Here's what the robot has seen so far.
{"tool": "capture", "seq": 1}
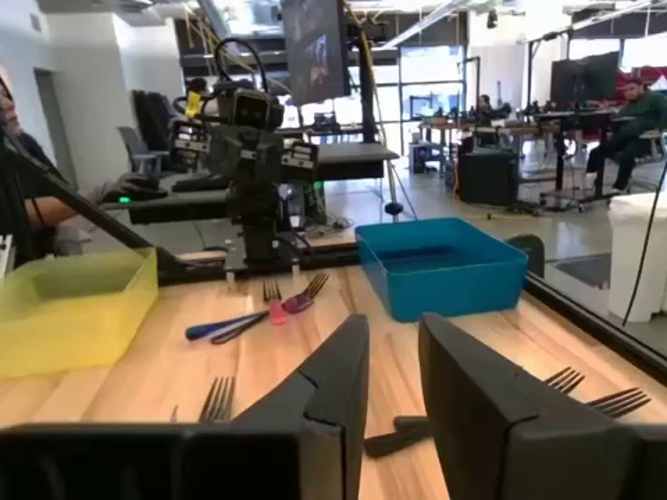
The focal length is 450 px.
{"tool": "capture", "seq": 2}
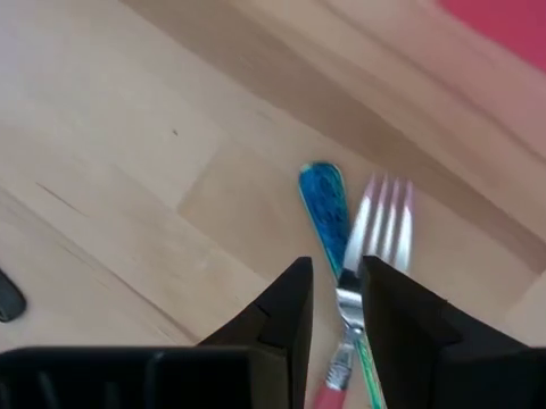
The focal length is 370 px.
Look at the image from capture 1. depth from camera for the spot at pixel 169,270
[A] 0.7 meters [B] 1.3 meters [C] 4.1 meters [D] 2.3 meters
[A] 0.7 meters
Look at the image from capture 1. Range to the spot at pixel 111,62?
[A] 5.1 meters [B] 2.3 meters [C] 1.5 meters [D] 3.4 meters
[A] 5.1 meters
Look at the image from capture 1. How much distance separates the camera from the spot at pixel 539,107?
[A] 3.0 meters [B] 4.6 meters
[B] 4.6 meters
